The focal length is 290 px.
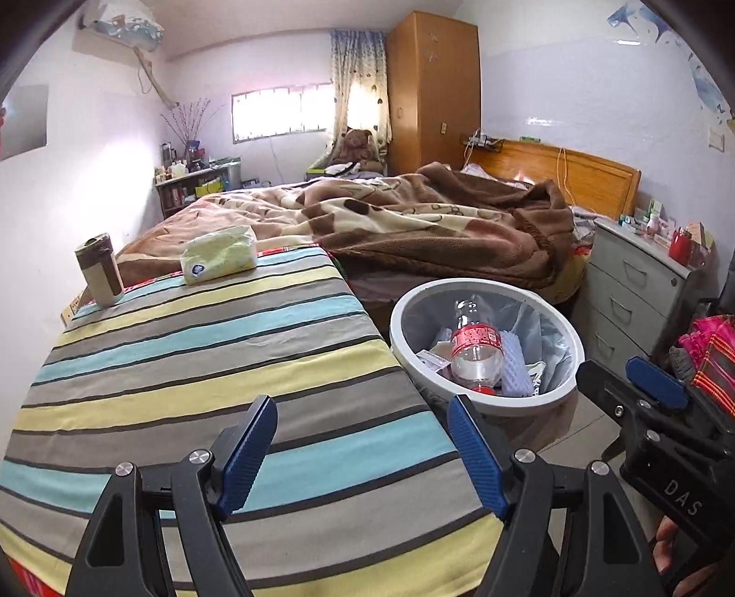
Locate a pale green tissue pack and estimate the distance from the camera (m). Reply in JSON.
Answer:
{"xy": [219, 253], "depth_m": 0.446}

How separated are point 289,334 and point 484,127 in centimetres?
231.0

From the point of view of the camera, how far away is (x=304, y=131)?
236.5 cm

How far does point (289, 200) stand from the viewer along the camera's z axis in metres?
1.137

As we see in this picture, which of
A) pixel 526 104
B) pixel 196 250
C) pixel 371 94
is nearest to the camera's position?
pixel 196 250

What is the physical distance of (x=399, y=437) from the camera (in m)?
0.198

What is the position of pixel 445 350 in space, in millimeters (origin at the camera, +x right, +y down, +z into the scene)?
(103, 67, 357)

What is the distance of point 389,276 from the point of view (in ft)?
2.081

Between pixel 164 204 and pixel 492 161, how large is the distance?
2.678 metres

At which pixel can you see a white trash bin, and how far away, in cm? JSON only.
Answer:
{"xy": [398, 322], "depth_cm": 31.5}

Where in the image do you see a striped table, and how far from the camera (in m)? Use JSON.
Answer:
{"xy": [182, 369], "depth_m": 0.257}

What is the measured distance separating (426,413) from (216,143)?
2934 mm

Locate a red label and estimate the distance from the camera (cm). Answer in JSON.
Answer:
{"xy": [476, 337], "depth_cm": 27.9}

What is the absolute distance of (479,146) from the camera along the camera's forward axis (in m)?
1.704

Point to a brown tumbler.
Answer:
[99,270]

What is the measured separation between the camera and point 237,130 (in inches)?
85.55

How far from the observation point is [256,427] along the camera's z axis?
0.087 m

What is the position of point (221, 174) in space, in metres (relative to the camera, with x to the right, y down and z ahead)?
(-1.255, -1.105, 2.067)

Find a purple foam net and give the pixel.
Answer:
(515, 363)

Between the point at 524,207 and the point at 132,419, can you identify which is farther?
the point at 524,207

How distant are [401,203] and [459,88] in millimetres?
1551

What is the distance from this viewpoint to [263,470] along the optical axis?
16.9 centimetres

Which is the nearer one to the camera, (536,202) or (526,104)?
(536,202)
